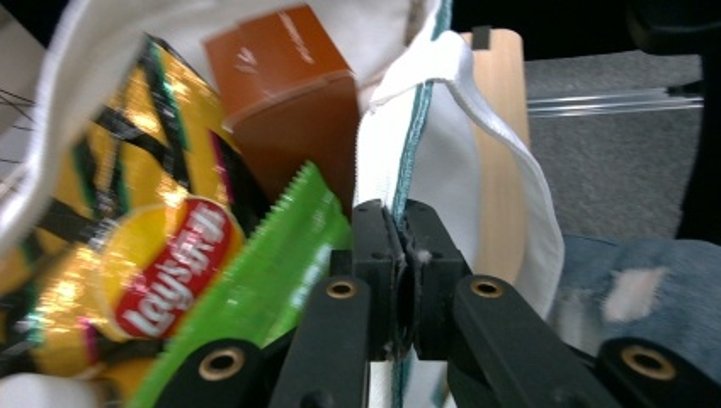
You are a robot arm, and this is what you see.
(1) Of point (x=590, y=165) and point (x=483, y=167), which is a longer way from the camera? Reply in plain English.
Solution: Between point (x=483, y=167) and point (x=590, y=165), the one that lies farther from the camera is point (x=590, y=165).
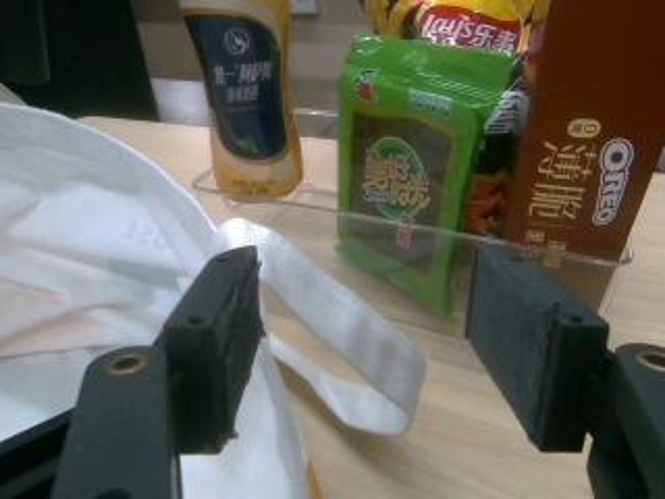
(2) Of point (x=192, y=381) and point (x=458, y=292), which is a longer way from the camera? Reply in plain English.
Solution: Between point (x=458, y=292) and point (x=192, y=381), the one that lies farther from the camera is point (x=458, y=292).
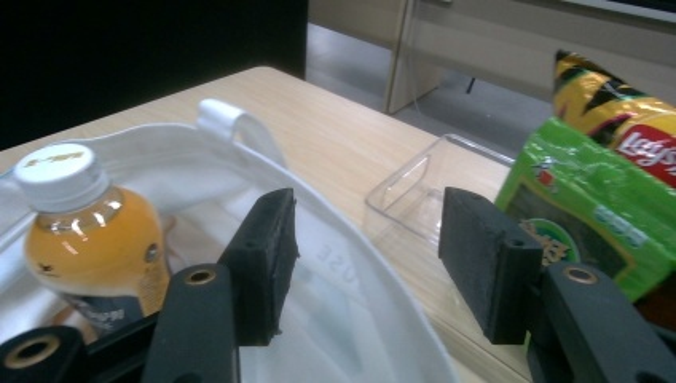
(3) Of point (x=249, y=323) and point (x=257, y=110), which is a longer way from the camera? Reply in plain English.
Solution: Between point (x=257, y=110) and point (x=249, y=323), the one that lies farther from the camera is point (x=257, y=110).
